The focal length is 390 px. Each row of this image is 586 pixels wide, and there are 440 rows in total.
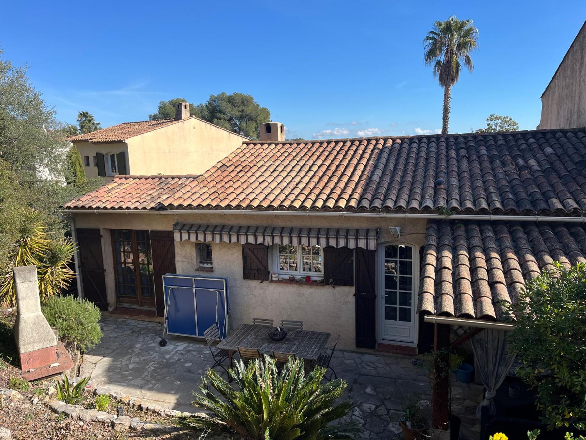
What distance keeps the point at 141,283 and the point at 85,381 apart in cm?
589

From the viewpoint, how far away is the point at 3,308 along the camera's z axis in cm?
1259

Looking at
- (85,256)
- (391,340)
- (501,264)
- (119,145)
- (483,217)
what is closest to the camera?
(501,264)

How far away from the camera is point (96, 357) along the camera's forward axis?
1148 centimetres

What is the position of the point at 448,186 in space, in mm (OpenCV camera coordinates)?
(4199, -906, 10516)

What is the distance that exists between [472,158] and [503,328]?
713 cm

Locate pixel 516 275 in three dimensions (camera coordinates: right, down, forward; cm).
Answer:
(415, 103, 723)

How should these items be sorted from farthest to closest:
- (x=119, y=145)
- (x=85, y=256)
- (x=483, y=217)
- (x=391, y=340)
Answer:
(x=119, y=145) → (x=85, y=256) → (x=391, y=340) → (x=483, y=217)

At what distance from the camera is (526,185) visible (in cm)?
996

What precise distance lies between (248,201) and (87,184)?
12717 mm

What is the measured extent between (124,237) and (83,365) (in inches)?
198

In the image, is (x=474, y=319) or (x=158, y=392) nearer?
(x=474, y=319)

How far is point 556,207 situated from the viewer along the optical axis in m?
8.65

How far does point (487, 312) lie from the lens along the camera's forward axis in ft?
20.6

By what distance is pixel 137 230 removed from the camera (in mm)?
14250

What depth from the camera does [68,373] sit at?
10367 mm

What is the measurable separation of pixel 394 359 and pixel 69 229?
12.8 meters

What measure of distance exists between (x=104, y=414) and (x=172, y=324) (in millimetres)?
4734

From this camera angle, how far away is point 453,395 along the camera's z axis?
29.9 feet

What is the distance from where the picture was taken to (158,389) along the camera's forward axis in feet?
31.7

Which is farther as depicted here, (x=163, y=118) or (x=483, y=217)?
(x=163, y=118)

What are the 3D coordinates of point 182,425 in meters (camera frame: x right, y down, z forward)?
(-1.94, 3.58, 6.79)

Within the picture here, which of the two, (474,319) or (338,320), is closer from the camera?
(474,319)
